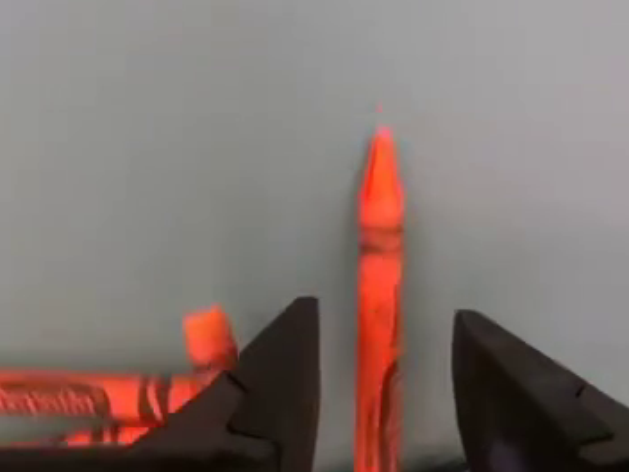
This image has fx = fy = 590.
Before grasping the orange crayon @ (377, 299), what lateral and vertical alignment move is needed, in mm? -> 1 millimetre to the left and 6 millimetres up
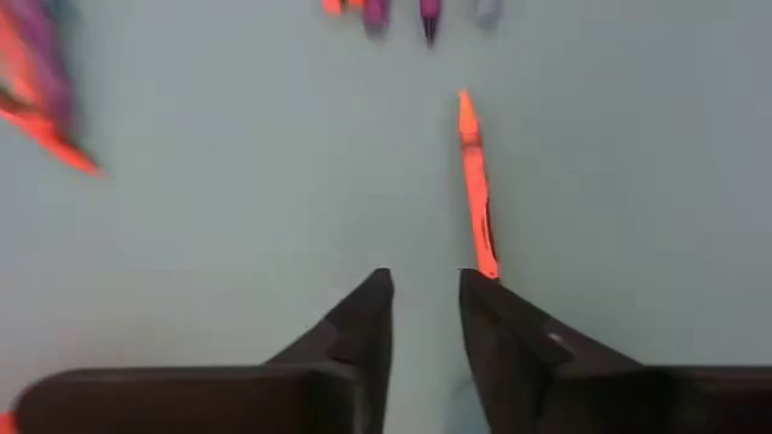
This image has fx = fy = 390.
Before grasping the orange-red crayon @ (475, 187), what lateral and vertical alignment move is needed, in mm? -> 26 millimetres to the right and 12 millimetres up
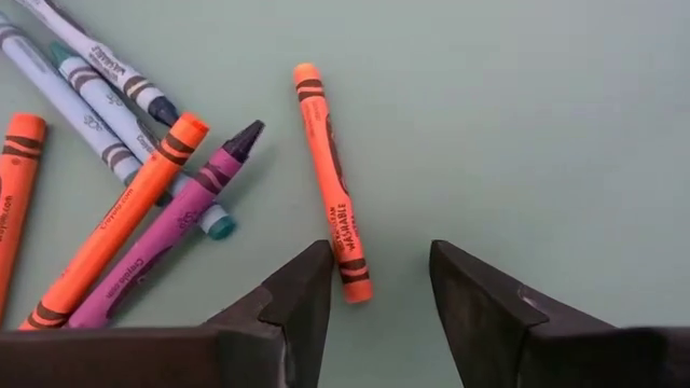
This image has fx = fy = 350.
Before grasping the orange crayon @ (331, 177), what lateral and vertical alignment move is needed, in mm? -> 15 millimetres to the left and 24 millimetres up
